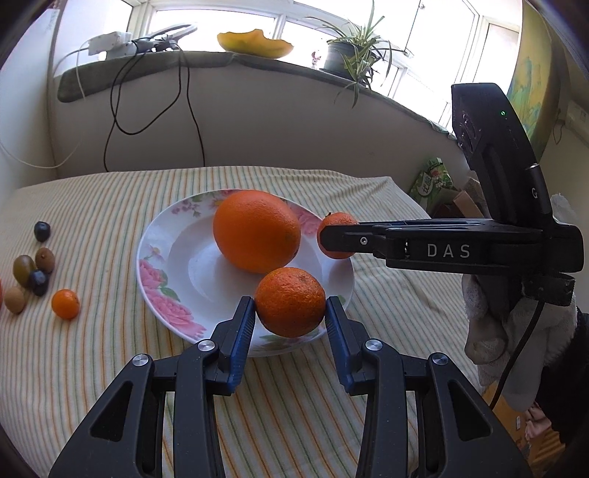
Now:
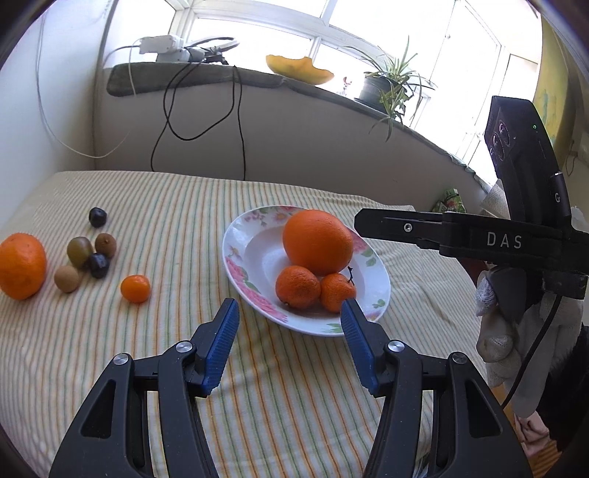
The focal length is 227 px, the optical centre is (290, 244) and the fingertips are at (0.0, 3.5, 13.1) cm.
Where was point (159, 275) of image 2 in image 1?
[89, 286]
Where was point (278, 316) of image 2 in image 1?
[192, 330]
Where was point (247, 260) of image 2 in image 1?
[171, 260]
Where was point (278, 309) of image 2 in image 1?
[197, 320]
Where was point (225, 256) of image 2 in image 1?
[140, 259]
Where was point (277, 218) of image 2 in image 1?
[214, 206]
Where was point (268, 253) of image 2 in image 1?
[203, 248]
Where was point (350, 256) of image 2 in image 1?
[297, 244]
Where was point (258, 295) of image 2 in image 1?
[175, 303]
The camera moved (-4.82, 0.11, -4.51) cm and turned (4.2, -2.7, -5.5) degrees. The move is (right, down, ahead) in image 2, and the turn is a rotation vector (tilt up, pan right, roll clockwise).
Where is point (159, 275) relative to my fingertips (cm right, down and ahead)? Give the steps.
In image 1: (89, 286)
Lens distortion: too large to triangulate
Depth by eye ~ 18.8 cm
Right of the camera ~ -12.4 cm
Down from the camera ~ 2.9 cm
From the fingertips = (right, down, depth) - fingertips = (-12.4, 2.9, 18.8) - (0.0, 3.5, 13.1) = (-12.4, -0.6, 5.7) cm
Would closing now pinch that exact spot? no
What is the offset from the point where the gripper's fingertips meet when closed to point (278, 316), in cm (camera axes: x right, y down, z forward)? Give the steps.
In image 1: (192, 330)
Lens distortion: too large to triangulate
Depth by eye ~ 16.0 cm
Right of the camera = (x - centre x) * depth / focal length = (278 - 290) * 16.0 / 227 = -0.8 cm
Down from the camera = (y - centre y) * depth / focal length = (316 - 244) * 16.0 / 227 = 5.1 cm
From the fingertips = (right, down, depth) - fingertips = (-0.8, 5.1, 16.0) - (0.0, 3.5, 13.1) = (-0.8, 1.6, 2.9) cm
Would closing now pinch that exact spot? no
